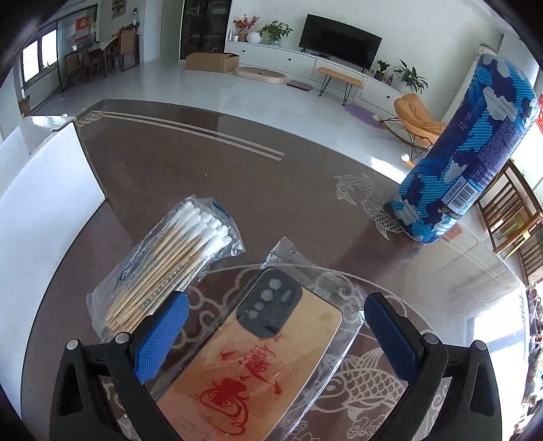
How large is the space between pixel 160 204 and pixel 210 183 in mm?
56

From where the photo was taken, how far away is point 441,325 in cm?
16.1

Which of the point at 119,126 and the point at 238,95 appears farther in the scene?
the point at 238,95

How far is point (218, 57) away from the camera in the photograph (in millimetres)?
1712

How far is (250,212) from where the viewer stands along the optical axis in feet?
0.638

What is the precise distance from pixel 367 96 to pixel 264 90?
46.00 inches

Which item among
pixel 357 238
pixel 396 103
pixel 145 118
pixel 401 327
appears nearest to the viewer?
pixel 401 327

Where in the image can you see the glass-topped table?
(272, 170)

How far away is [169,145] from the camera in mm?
231

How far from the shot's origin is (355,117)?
171.9 cm

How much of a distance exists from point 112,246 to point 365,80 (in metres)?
2.579

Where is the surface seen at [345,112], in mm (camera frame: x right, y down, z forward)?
(703, -1207, 1750)

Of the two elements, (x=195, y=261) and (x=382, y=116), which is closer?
(x=195, y=261)

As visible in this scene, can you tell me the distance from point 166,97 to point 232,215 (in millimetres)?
2015

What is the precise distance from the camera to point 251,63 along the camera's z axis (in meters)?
1.981

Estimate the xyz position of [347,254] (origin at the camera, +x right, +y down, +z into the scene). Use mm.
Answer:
(68, 21, 189)

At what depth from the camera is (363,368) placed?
0.132 m

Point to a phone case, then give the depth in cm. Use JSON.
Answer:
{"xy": [258, 349], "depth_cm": 11.9}

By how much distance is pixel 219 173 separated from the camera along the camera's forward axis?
0.216 metres
